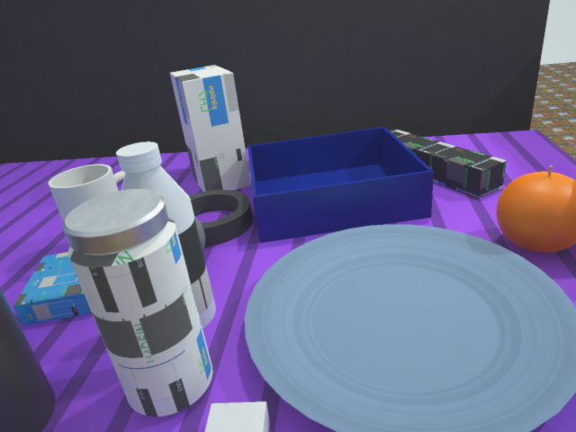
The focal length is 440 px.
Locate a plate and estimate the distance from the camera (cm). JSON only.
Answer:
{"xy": [413, 333], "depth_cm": 34.4}

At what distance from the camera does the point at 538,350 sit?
12.04 inches

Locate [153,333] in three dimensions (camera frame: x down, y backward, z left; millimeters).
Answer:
(72, -267, 82)

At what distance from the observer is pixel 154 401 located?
0.292m

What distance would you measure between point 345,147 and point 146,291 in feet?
1.451

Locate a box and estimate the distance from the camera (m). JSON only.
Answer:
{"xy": [457, 165], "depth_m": 0.543}

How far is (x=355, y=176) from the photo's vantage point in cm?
62.4

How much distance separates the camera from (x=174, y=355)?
0.281 m

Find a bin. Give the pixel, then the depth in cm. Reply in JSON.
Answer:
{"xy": [337, 199], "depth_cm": 48.3}

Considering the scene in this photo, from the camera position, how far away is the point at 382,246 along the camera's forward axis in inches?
17.46

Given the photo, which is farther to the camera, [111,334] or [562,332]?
[562,332]

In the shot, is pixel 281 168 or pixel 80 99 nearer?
pixel 281 168

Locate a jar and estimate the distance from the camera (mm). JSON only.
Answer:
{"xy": [140, 298], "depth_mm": 254}

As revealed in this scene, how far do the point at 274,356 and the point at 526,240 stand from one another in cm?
25.7

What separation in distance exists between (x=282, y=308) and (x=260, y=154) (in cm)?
30.6

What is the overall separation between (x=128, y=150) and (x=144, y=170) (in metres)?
0.021

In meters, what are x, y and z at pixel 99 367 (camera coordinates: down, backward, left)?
(0.122, -0.353, 0.152)

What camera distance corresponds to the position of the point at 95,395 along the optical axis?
1.077 ft

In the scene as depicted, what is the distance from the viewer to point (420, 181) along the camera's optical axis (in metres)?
0.484

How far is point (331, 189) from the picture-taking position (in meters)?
0.476

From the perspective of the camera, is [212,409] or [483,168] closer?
[212,409]
